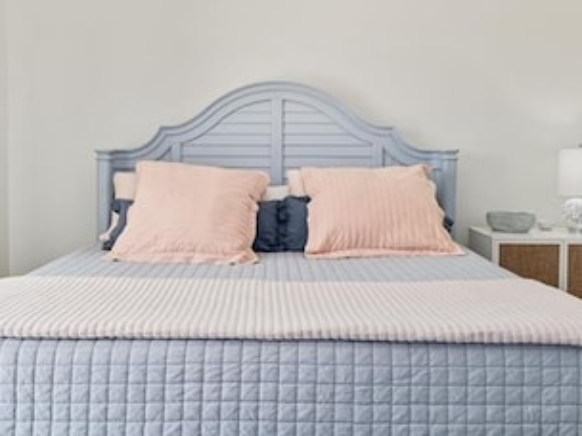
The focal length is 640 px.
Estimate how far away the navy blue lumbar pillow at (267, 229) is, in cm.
307.3
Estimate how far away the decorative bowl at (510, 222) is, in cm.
339.5
